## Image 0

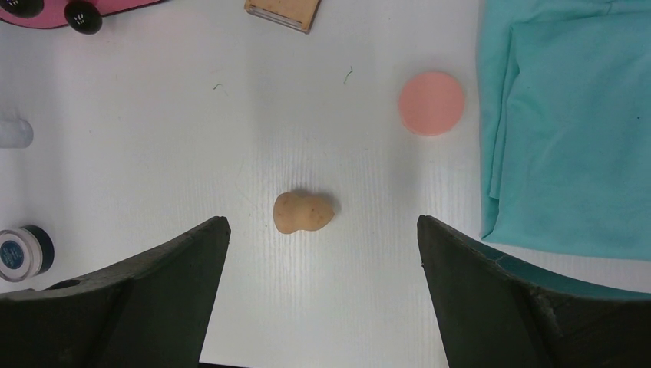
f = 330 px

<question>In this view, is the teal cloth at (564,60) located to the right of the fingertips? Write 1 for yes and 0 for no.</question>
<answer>1</answer>
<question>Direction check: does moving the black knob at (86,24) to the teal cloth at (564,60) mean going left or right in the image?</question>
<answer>Right.</answer>
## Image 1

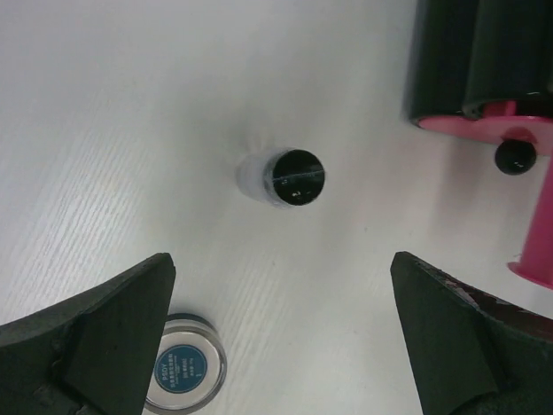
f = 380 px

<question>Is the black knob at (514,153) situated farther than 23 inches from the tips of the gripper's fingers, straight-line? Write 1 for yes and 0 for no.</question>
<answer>0</answer>
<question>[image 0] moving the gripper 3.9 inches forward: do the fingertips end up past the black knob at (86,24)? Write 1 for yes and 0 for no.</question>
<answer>0</answer>
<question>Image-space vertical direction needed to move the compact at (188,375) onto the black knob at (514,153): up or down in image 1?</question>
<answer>Up.</answer>
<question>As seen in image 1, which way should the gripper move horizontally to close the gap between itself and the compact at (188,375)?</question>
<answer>Left.</answer>
